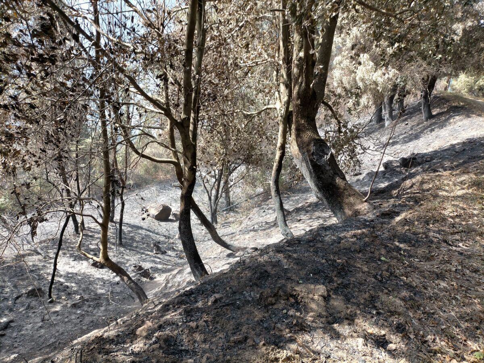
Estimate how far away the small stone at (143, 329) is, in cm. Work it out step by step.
Opposite edges: (137, 335), (151, 322)
Physical size ~ 18.5 cm
Size in the image = sqrt((151 - 137)**2 + (335 - 322)**2) = 19 px
Focal length ~ 280 px
Depth = focal length * physical size / size in the image = 280 * 18.5 / 19 = 272.6 cm
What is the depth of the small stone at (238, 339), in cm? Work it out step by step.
Opposite edges: (229, 340), (247, 338)
Physical size ~ 15.5 cm
Size in the image = sqrt((247 - 229)**2 + (340 - 338)**2) = 18 px
Depth = focal length * physical size / size in the image = 280 * 15.5 / 18 = 241.1 cm
